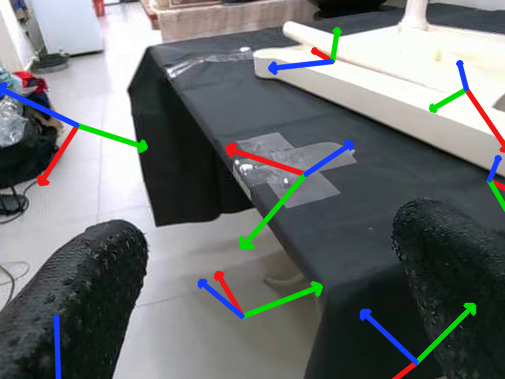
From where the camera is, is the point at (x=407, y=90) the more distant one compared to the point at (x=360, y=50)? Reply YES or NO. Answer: NO
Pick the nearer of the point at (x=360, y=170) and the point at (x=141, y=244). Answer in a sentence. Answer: The point at (x=141, y=244) is closer.
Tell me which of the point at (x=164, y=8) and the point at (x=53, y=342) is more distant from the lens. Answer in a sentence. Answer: The point at (x=164, y=8) is the more distant one.
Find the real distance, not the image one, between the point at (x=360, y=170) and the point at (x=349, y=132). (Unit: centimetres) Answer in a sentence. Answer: My estimate is 9.4 cm.
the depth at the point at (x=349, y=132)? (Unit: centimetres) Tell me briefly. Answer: 49.0 cm, roughly.
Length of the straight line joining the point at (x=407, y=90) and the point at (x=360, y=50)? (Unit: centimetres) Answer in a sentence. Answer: The distance is about 14.6 cm.
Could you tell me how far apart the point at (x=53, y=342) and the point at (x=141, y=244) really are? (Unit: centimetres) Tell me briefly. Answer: Roughly 4.1 cm in a straight line.
